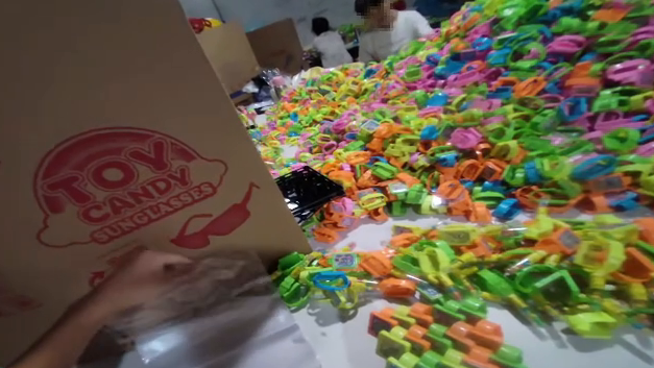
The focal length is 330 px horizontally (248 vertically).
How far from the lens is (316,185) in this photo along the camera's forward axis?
28.41 inches

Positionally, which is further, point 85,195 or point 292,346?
point 292,346

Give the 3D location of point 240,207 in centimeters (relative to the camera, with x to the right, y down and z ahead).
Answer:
(-14.4, 5.2, 52.0)

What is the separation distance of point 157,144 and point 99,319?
0.949 ft

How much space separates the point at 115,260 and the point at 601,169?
0.857m

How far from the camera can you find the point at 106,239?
41.6 centimetres

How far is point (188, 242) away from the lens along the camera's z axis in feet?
1.612

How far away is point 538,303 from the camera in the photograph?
46.7 centimetres

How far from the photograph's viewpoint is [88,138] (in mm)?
367

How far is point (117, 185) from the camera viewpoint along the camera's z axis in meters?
0.401

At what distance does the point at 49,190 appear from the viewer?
1.175 ft

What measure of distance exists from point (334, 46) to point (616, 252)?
16.197ft

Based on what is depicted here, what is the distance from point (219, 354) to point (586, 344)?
0.509 metres

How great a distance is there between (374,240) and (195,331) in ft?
1.414

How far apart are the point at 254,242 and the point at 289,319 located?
0.184m

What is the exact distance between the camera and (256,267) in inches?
20.07

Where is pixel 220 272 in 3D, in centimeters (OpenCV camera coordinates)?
(-17.1, 18.5, 47.9)

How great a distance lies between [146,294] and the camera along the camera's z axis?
346 mm

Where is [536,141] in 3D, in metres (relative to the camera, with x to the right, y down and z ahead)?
(0.396, -0.099, 0.738)
